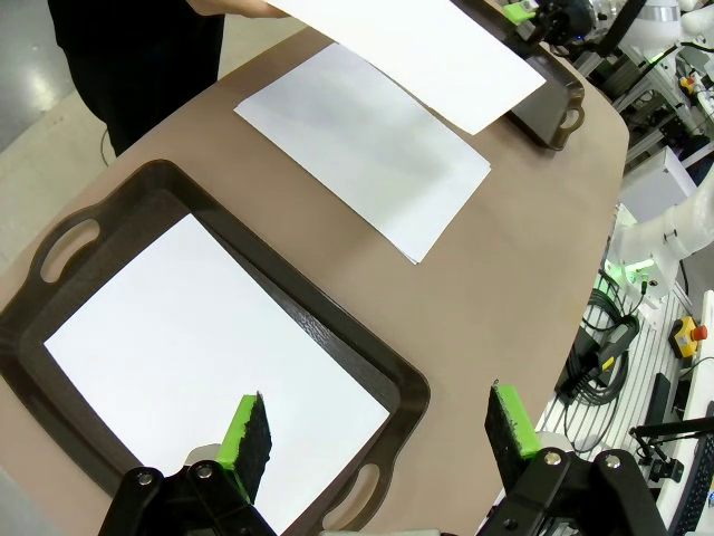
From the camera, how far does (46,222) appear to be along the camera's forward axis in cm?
111.9

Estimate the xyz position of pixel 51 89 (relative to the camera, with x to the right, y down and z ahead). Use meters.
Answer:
(-1.316, -0.777, 1.253)

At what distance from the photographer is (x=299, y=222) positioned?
44.2 cm

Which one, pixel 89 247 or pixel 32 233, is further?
pixel 32 233

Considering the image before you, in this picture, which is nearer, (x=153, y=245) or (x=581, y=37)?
(x=153, y=245)

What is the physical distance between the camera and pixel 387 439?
386mm

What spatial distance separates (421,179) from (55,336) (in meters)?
0.469

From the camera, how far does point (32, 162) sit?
1.152 m

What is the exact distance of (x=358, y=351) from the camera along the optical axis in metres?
0.410

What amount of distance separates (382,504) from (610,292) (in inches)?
28.11

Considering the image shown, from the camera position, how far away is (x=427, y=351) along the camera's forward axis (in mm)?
443

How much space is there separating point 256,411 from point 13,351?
363 millimetres

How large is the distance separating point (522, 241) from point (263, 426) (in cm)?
49.5

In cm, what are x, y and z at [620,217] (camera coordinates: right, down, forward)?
(65.7, -13.1, 84.9)

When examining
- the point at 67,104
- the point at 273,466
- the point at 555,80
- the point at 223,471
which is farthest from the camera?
the point at 67,104

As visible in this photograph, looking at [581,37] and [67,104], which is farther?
[67,104]

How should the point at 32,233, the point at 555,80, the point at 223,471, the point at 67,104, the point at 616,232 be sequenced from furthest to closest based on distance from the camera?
1. the point at 67,104
2. the point at 32,233
3. the point at 616,232
4. the point at 555,80
5. the point at 223,471

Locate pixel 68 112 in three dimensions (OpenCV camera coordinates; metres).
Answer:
(-1.173, -0.642, 1.253)

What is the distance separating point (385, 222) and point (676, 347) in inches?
35.53

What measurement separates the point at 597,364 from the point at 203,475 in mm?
752

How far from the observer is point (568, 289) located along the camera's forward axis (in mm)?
541

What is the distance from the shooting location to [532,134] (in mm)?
596

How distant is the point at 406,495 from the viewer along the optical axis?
0.384 m
